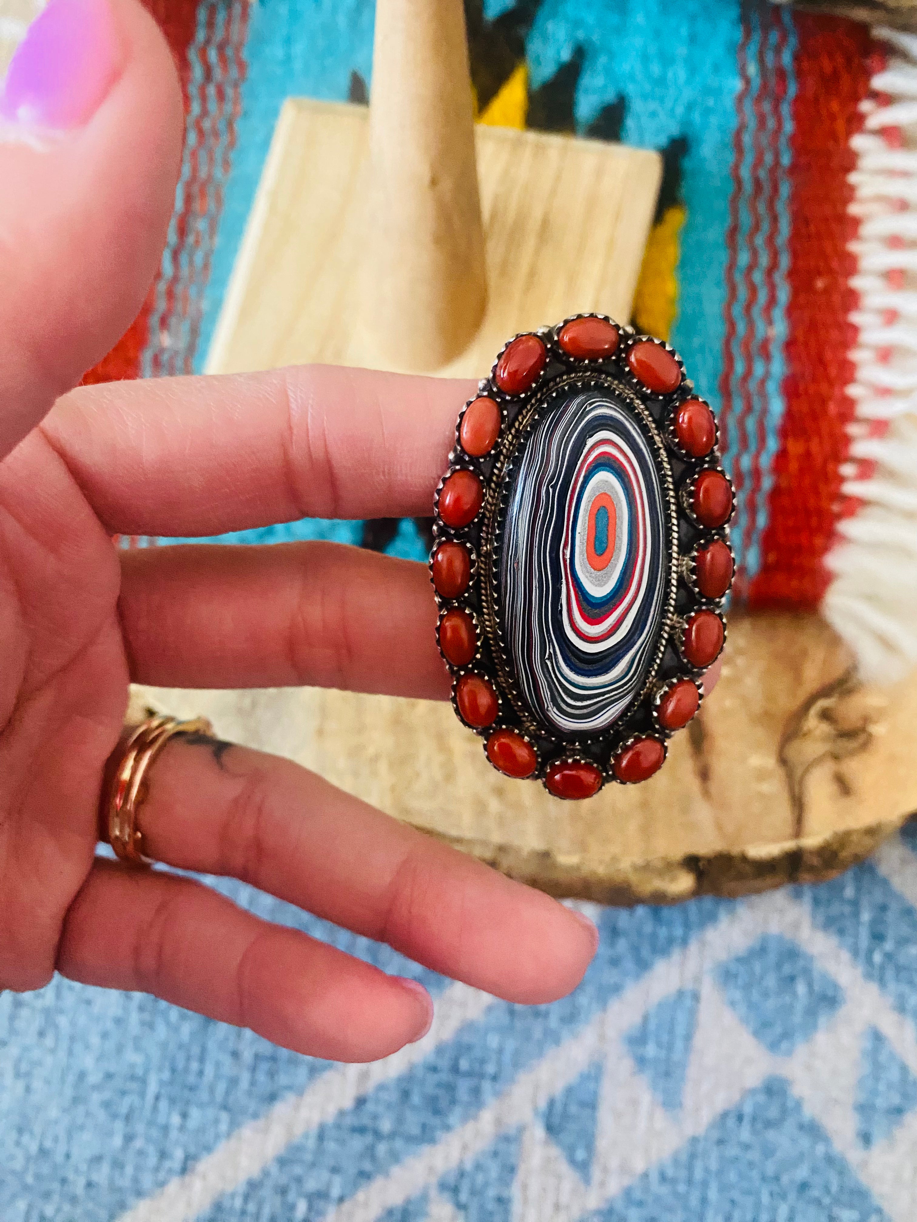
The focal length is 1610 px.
What's the grasp width for the silver statement ring at pixel (581, 556)?

The width of the silver statement ring at pixel (581, 556) is 3.7 cm.

how long is the thing, the stacked thin ring at pixel (137, 783)

From one end to the other, the stacked thin ring at pixel (137, 783) is roughly 1.9 cm.

What's the distance from my viewpoint to the stacked thin ring at pixel (137, 783)?

Seen from the camera, the stacked thin ring at pixel (137, 783) lies at a depth of 21.6 cm.

How far away from the viewer does the silver statement ring at pixel (581, 556) sit?

From the lens, the silver statement ring at pixel (581, 556) is about 19.9 cm away.

From end to end, how long is the silver statement ring at pixel (581, 556)?

End to end, the silver statement ring at pixel (581, 556) spans about 6.1 cm.

